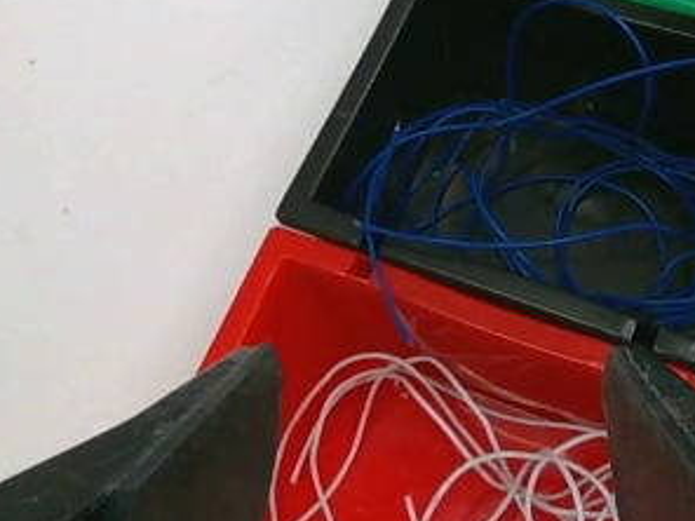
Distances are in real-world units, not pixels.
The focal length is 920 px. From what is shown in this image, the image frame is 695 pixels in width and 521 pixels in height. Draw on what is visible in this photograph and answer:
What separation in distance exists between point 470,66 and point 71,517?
30.1 centimetres

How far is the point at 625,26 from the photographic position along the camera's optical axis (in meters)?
0.29

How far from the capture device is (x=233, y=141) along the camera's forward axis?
1.358 feet

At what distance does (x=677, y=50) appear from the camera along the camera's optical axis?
12.02 inches

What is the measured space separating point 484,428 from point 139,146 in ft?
0.69

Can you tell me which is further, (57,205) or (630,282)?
(57,205)

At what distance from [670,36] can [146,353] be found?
23.5 centimetres

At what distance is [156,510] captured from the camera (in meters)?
0.10

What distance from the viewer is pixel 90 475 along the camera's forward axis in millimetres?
95

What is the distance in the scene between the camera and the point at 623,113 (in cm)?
34.8

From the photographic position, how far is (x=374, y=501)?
334 mm

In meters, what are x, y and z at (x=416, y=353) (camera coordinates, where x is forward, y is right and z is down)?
(0.320, 0.025, 0.032)

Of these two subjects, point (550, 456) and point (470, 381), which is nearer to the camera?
point (550, 456)

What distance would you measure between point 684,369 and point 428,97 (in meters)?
0.15

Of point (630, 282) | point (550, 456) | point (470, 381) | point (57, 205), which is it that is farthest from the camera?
point (57, 205)

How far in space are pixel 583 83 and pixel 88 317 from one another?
0.727ft

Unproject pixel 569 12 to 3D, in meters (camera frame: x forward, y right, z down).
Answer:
(0.317, 0.079, -0.088)

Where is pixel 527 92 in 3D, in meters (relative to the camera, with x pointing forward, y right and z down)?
(0.362, 0.072, -0.067)

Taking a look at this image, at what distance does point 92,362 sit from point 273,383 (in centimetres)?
25.6

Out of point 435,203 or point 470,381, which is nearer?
point 470,381

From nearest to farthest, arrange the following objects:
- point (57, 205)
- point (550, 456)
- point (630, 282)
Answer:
point (550, 456) < point (630, 282) < point (57, 205)

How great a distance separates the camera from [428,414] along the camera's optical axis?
341mm

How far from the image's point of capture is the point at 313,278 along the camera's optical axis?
29.9cm
